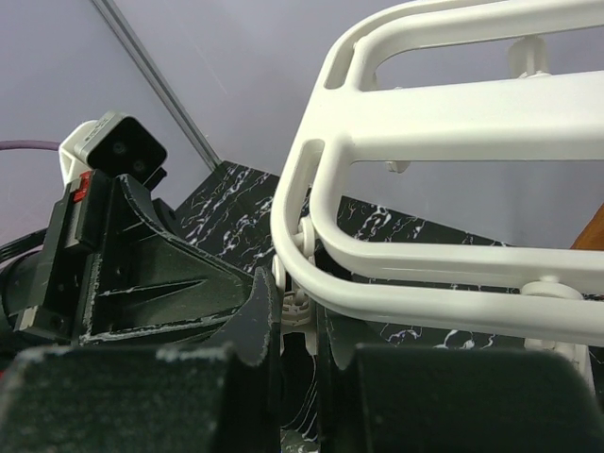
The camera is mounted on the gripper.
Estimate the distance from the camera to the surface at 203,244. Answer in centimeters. 83.0
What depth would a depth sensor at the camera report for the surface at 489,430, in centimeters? 2.9
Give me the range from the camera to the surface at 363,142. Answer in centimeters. 11.5
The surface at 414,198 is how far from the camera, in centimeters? 64.2
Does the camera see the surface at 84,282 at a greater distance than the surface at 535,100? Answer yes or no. Yes.
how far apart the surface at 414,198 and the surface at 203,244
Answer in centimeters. 46.8
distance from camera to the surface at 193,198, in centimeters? 95.6
